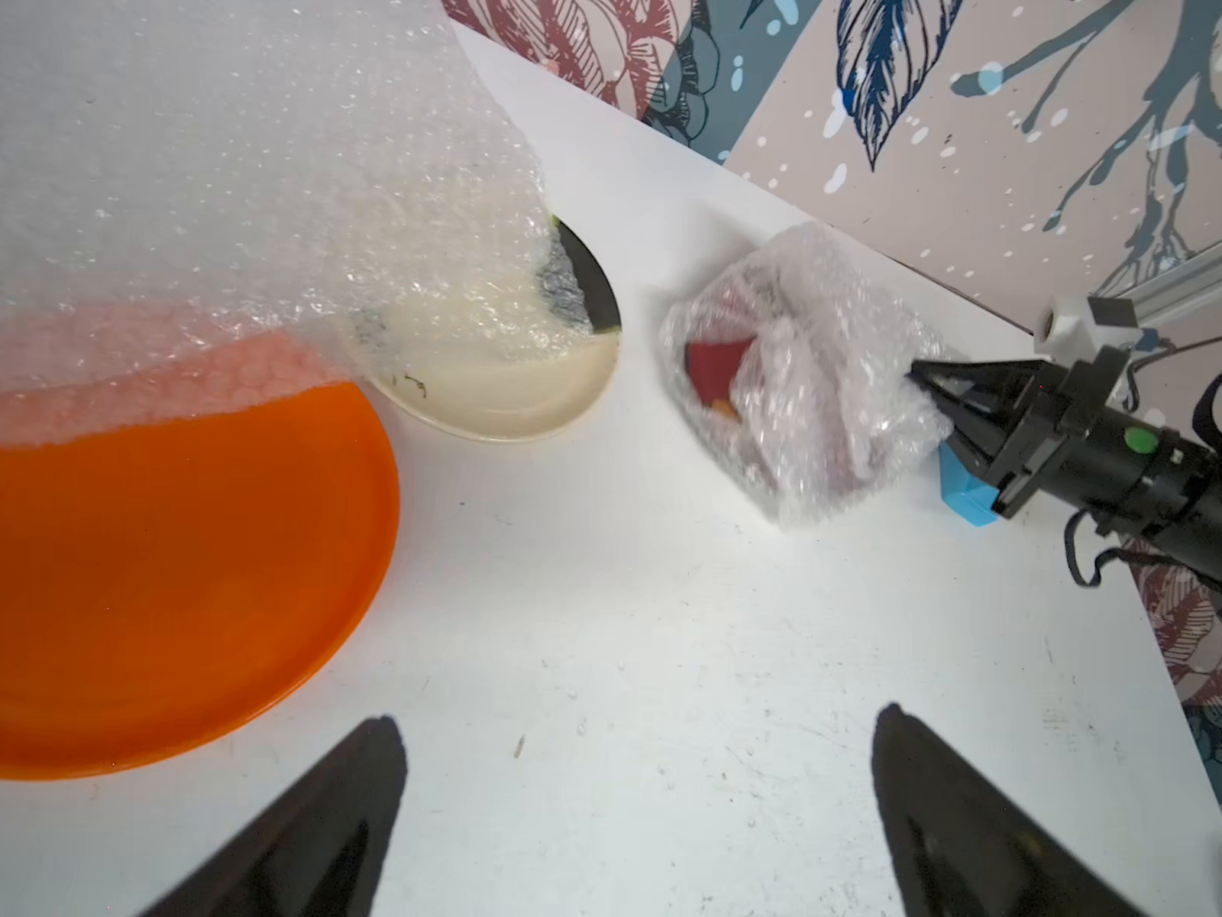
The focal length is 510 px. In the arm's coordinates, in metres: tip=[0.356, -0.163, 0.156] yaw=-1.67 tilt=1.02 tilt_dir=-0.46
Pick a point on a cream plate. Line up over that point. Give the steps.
Cream plate: pixel (510, 398)
Where the gripper would land: (457, 729)
Error right in the image ≈ 0.004 m
Error up in the image ≈ 0.144 m
Image right, in the arm's axes = (cos(yaw), sin(yaw)) = (cos(-1.67), sin(-1.67)) = (-0.099, -0.995)
Image up, in the arm's axes = (-sin(yaw), cos(yaw)) = (0.995, -0.099)
Move = error right · image right + error up · image up = 0.004 · (-0.099, -0.995) + 0.144 · (0.995, -0.099) = (0.143, -0.018) m
Goal = tip + move = (0.356, -0.163) + (0.143, -0.018) = (0.499, -0.181) m
Distance to move = √(0.143² + (-0.018)²) = 0.144 m
Lined up before the move (within 0.02 m)? 0.144 ≥ 0.02, so no
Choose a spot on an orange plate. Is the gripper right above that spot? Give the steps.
Orange plate: pixel (128, 571)
Where the gripper would land: (457, 729)
Error right in the image ≈ -0.117 m
Error up in the image ≈ 0.045 m
Image right, in the arm's axes = (cos(yaw), sin(yaw)) = (cos(-1.67), sin(-1.67)) = (-0.099, -0.995)
Image up, in the arm's axes = (-sin(yaw), cos(yaw)) = (0.995, -0.099)
Move = error right · image right + error up · image up = -0.117 · (-0.099, -0.995) + 0.045 · (0.995, -0.099) = (0.056, 0.112) m
Goal = tip + move = (0.356, -0.163) + (0.056, 0.112) = (0.412, -0.051) m
Distance to move = √(0.056² + 0.112²) = 0.125 m
Lined up (within 0.02 m)? 0.125 ≥ 0.02, so no
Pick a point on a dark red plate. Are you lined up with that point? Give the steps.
Dark red plate: pixel (716, 369)
Where the gripper would land: (457, 729)
Error right in the image ≈ 0.133 m
Error up in the image ≈ 0.196 m
Image right, in the arm's axes = (cos(yaw), sin(yaw)) = (cos(-1.67), sin(-1.67)) = (-0.099, -0.995)
Image up, in the arm's axes = (-sin(yaw), cos(yaw)) = (0.995, -0.099)
Move = error right · image right + error up · image up = 0.133 · (-0.099, -0.995) + 0.196 · (0.995, -0.099) = (0.182, -0.152) m
Goal = tip + move = (0.356, -0.163) + (0.182, -0.152) = (0.538, -0.315) m
Distance to move = √(0.182² + (-0.152)²) = 0.237 m
Lined up (within 0.02 m)? 0.237 ≥ 0.02, so no
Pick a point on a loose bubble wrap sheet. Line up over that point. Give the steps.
Loose bubble wrap sheet: pixel (183, 199)
Where the gripper would land: (457, 729)
Error right in the image ≈ -0.133 m
Error up in the image ≈ 0.167 m
Image right, in the arm's axes = (cos(yaw), sin(yaw)) = (cos(-1.67), sin(-1.67)) = (-0.099, -0.995)
Image up, in the arm's axes = (-sin(yaw), cos(yaw)) = (0.995, -0.099)
Move = error right · image right + error up · image up = -0.133 · (-0.099, -0.995) + 0.167 · (0.995, -0.099) = (0.179, 0.116) m
Goal = tip + move = (0.356, -0.163) + (0.179, 0.116) = (0.535, -0.047) m
Distance to move = √(0.179² + 0.116²) = 0.213 m
Lined up before the move (within 0.02 m)? 0.213 ≥ 0.02, so no
